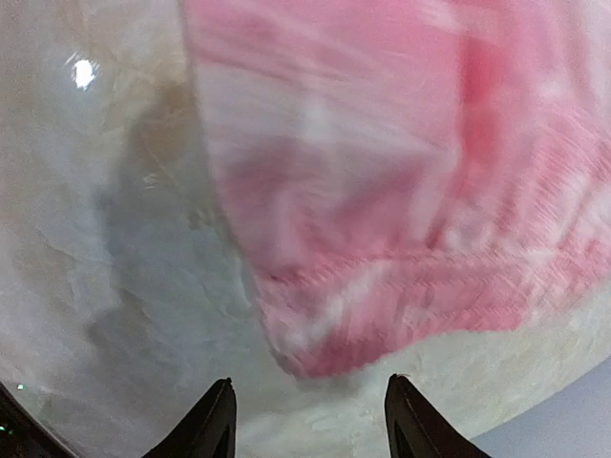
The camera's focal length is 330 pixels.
### what is distance between the spot at [248, 446] and the spot at [516, 368]
a: 4 cm
b: 9 cm
c: 19 cm
d: 2 cm
c: 19 cm

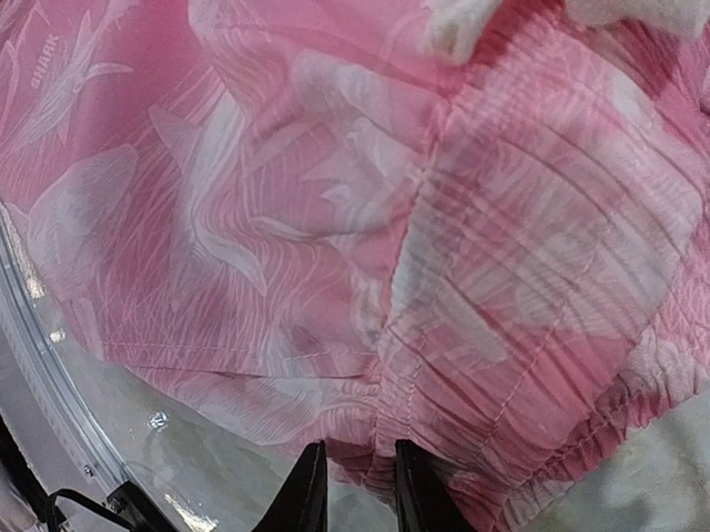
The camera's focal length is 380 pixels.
### what is distance between the spot at [464, 449] and the spot at [243, 124]
a: 10 cm
b: 3 cm
c: 5 cm
a: 10 cm

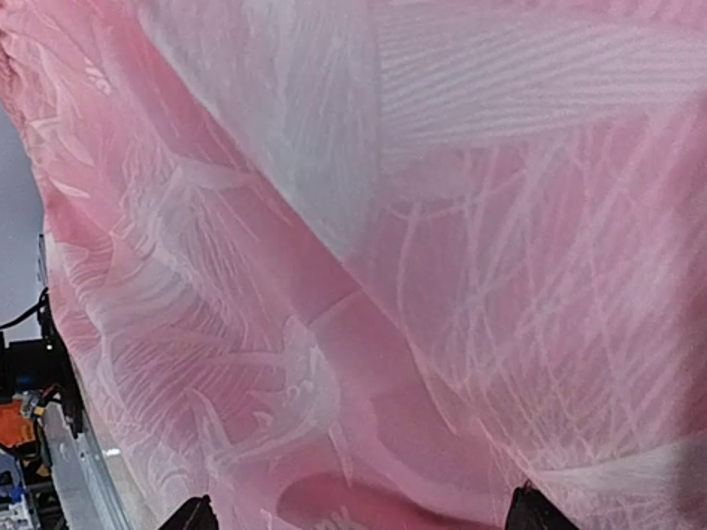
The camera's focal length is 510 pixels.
### what is distance between the spot at [550, 326] and the spot at [3, 181]
a: 72 cm
b: 199 cm
c: 119 cm
d: 43 cm
a: 72 cm

